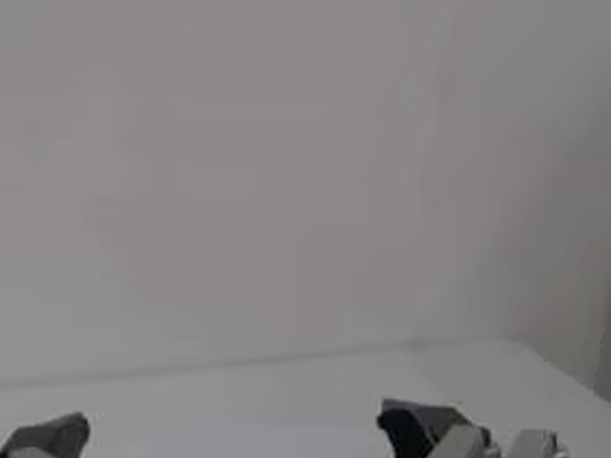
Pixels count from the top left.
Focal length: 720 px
[request] Taking depth into account, what's the distance between the spot at pixel (171,186) and the spot at pixel (326,291)? Give it in millimeters. No need to be exact.
[reply] 153
[request] Taking depth into account, what's the distance between the spot at pixel (533,160) and the spot at pixel (204,258)? Give it in millimeters. No need to be exact.
[reply] 272
[request] Taking depth into account, what's the distance between the spot at pixel (459,105) and the spot at pixel (300,7)? Give it in millimeters. No need to be exact.
[reply] 145
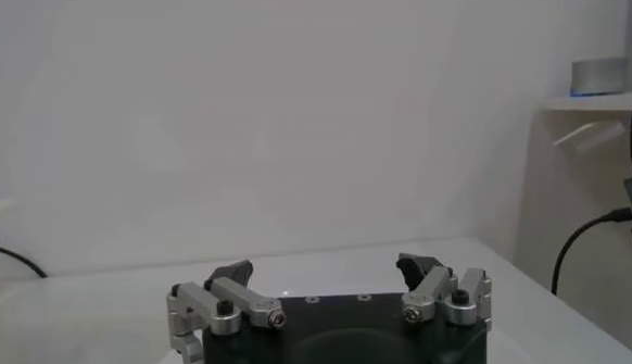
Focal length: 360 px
[request] Taking depth into account, what's the distance between the spot at pixel (569,105) and the spot at pixel (312,201)? Give it in millimeters. No need to be exact.
[reply] 391
[request] Taking depth into account, what's the distance between the spot at pixel (129,222) and the spot at pixel (593,147)? Give it in millimeters. No need to be exact.
[reply] 720
[request] Taking depth into account, what's the distance between the spot at pixel (455,109) and the spot at pixel (375,137)? Give it in millimeters. No need to be exact.
[reply] 132
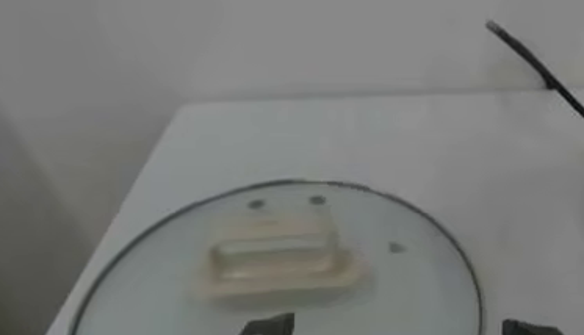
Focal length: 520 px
[request] Taking depth into account, what's the distance between the spot at pixel (506,168) and the spot at pixel (406,44)? Give it in millimeters. No need to be exact.
[reply] 194
[request] Taking depth into account, what's the distance between the spot at pixel (354,260) and the spot at pixel (185,160)? Give it in millimeters. No need to be exact.
[reply] 248
[request] Taking depth into account, what's the distance between the spot at pixel (470,16) and the spot at pixel (302,30)? Give it in millimeters. No need to be exact.
[reply] 187
